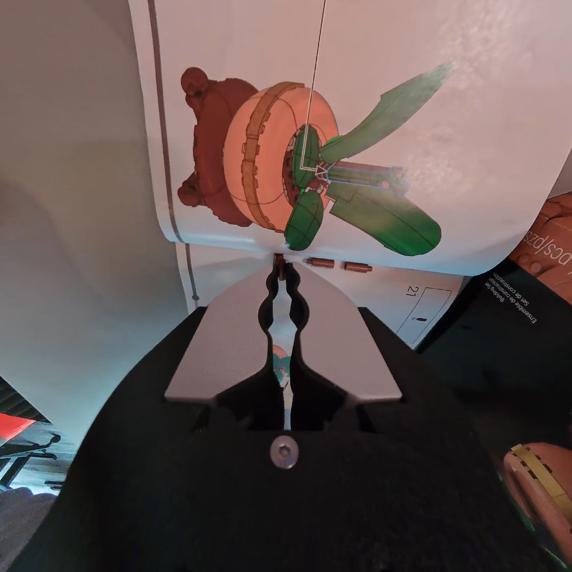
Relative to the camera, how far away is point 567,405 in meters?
0.10

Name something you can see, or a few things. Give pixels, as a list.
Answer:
- brown pin [280,263]

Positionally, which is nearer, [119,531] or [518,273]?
[119,531]

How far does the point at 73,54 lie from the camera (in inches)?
3.63

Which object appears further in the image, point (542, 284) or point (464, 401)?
point (464, 401)

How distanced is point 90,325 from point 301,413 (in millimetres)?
199

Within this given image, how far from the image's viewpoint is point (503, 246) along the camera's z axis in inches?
4.88

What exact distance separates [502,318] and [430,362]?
2.48 inches

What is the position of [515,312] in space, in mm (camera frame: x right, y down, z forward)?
(115, 13, 120)

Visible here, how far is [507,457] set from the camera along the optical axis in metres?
0.11

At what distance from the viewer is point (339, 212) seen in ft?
0.40

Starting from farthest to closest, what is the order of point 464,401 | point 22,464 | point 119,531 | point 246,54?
1. point 22,464
2. point 464,401
3. point 246,54
4. point 119,531

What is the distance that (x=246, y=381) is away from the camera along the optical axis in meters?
0.07

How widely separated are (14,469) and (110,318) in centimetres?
358.4

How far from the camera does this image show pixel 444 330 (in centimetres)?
16.6

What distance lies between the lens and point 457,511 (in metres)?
0.04

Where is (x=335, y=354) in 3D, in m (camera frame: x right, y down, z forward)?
(0.016, 0.021, 0.075)

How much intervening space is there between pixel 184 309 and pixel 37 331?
0.434ft
